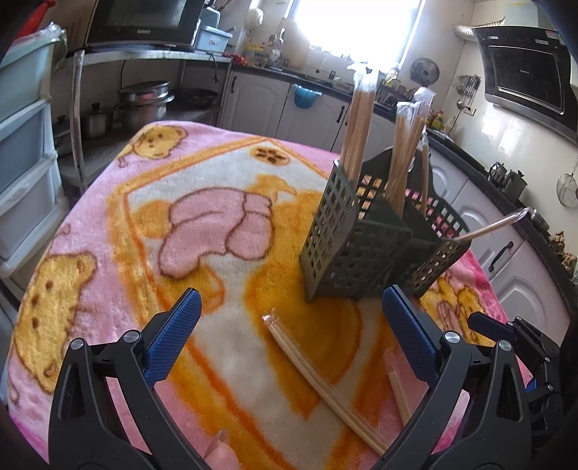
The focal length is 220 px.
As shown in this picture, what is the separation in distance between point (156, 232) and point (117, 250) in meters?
0.052

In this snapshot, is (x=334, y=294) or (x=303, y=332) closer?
(x=303, y=332)

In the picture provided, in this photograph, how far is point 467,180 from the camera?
2.209 feet

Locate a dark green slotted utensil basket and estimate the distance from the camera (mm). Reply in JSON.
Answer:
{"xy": [365, 246], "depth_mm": 178}

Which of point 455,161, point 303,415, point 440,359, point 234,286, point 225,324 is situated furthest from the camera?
point 455,161

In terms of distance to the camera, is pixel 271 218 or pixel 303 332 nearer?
pixel 303 332

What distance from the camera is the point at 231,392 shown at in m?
0.131

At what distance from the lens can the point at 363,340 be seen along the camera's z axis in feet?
0.642

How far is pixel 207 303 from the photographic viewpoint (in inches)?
7.24

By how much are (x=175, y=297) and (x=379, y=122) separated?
61.64 inches

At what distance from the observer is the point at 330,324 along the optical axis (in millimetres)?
202

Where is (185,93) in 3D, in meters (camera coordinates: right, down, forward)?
(-0.629, -0.841, 1.067)

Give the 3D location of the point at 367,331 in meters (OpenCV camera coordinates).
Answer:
(0.083, 0.105, 0.205)

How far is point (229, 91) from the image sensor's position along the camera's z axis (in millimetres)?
1265

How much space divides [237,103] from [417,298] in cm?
152.6

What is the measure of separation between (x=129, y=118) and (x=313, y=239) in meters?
0.867

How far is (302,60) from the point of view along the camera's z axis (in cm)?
151.1

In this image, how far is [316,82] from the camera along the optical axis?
4.541ft
